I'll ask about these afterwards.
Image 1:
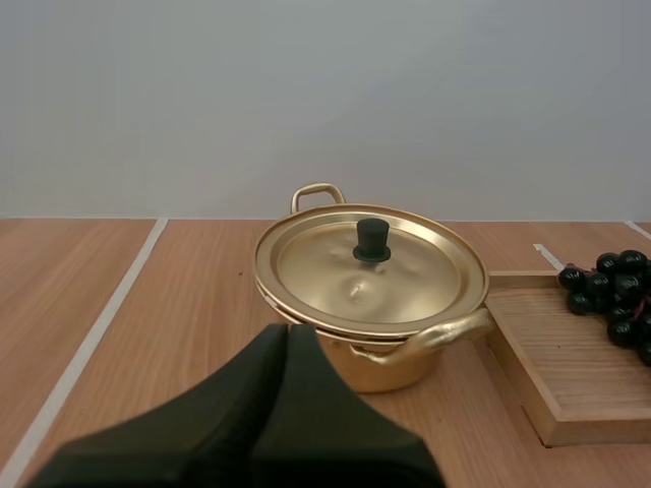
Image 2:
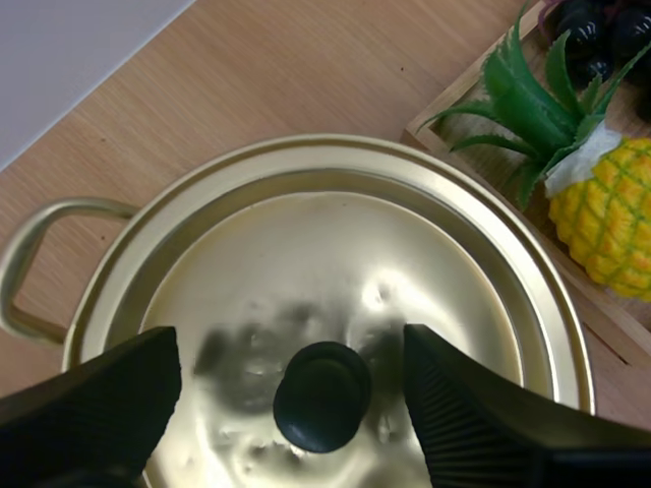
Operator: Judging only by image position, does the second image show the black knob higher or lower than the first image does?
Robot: Lower.
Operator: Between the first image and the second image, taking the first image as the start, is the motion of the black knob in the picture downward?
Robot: Yes.
